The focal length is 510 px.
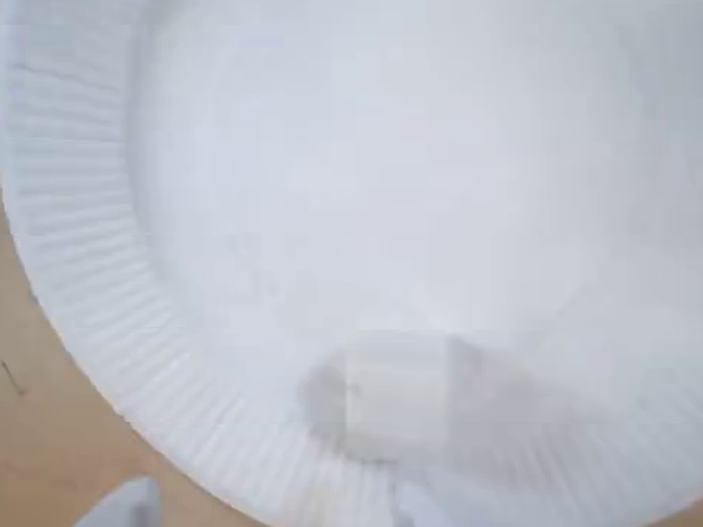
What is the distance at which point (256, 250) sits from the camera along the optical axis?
0.139m

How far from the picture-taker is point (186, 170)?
13.7cm

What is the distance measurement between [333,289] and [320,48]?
61 millimetres

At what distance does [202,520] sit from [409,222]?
117 millimetres

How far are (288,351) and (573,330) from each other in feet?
0.242

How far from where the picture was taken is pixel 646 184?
0.432 ft

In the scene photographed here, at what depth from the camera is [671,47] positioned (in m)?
0.123

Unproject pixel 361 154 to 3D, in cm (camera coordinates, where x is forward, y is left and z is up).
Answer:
(13.7, -0.2, 2.8)

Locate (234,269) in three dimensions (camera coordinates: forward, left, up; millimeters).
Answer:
(140, 33, -1)

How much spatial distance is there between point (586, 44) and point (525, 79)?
0.013m

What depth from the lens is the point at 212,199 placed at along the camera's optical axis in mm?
138

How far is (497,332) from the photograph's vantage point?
14.2 centimetres

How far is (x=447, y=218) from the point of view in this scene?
139 millimetres

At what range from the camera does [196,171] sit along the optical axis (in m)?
0.137
